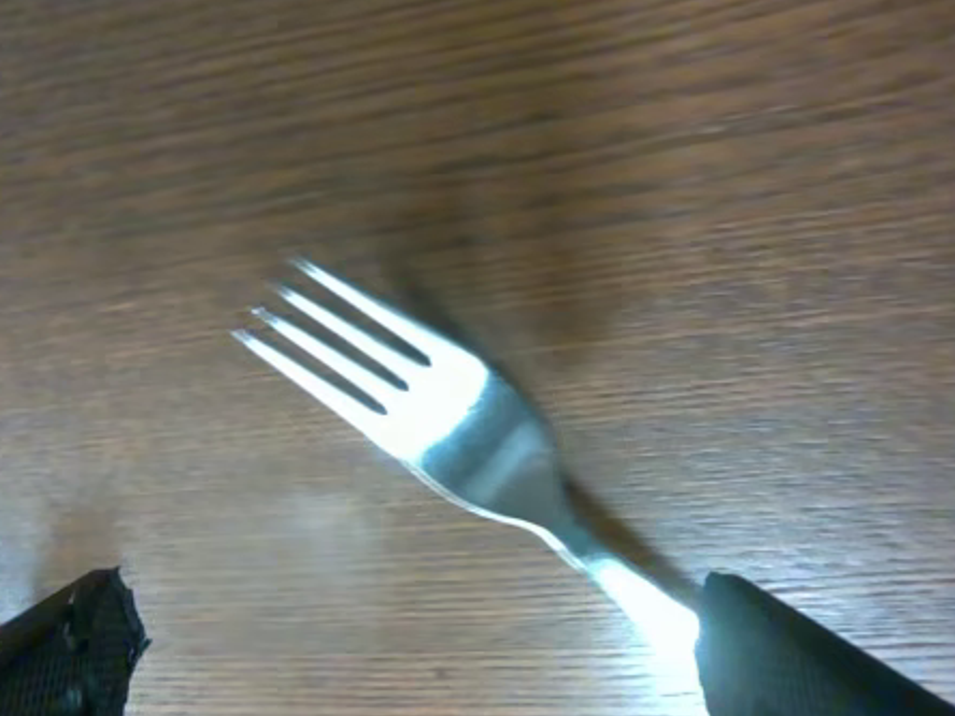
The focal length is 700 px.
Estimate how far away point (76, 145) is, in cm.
14.6
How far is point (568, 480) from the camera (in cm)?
14.0
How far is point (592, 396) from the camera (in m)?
0.136
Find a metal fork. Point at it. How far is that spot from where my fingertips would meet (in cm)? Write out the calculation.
Where the fingertips would meet: at (407, 608), depth: about 9.5 cm
Metal fork: at (442, 411), depth: about 14.0 cm
Forward = object depth - fingertip depth = 14.0 - 9.5 = 4.5 cm
Right of the fingertips: about 0.7 cm
Down from the fingertips: about -2.3 cm
Total distance = sqrt(forward^2 + right^2 + down^2) = sqrt(4.5^2 + 0.7^2 + (-2.3)^2) = 5.1 cm
